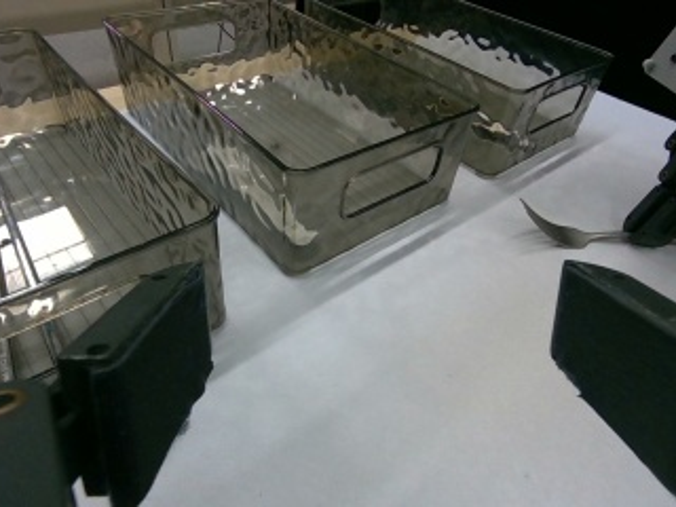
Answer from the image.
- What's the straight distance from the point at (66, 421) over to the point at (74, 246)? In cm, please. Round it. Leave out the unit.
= 25
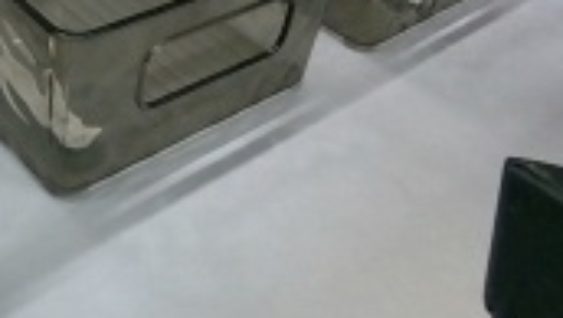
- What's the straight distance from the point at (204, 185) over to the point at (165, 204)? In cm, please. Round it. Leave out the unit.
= 2
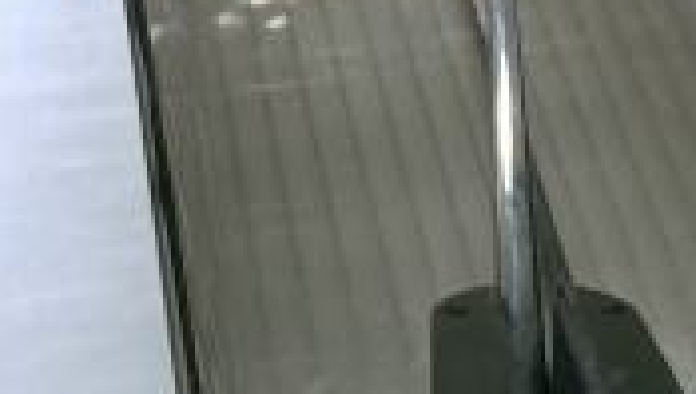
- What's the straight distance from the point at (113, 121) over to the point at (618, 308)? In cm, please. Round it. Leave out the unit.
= 18
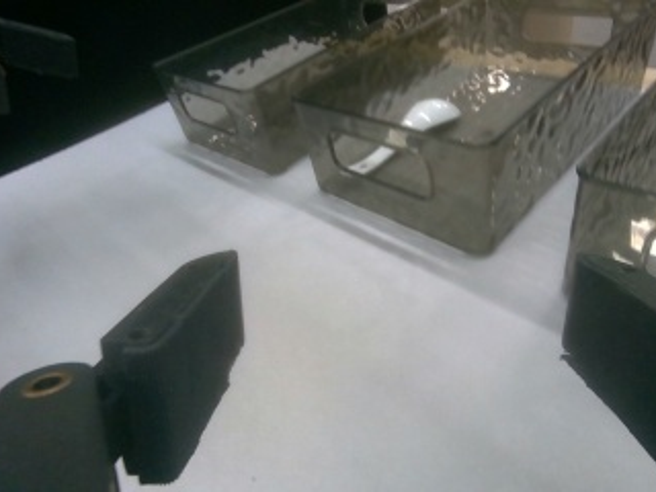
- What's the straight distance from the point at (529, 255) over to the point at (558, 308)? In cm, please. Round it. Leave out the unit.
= 4
